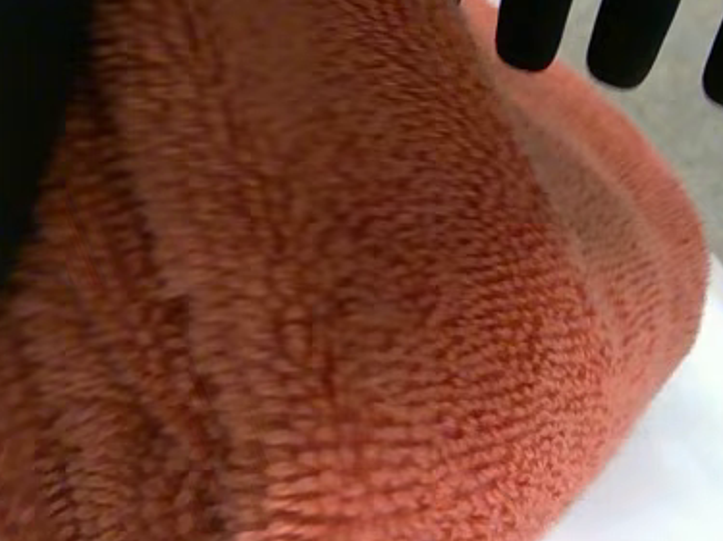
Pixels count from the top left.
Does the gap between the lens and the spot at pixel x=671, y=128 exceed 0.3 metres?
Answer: yes
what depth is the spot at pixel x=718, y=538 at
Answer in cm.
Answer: 22.1 centimetres.
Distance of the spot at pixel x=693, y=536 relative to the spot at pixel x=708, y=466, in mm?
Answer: About 53 millimetres.
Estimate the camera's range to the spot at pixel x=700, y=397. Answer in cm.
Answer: I'd estimate 30.7 centimetres.
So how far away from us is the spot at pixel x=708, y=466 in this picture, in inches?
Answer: I'd say 10.1 inches.
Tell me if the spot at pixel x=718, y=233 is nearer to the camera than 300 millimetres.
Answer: no
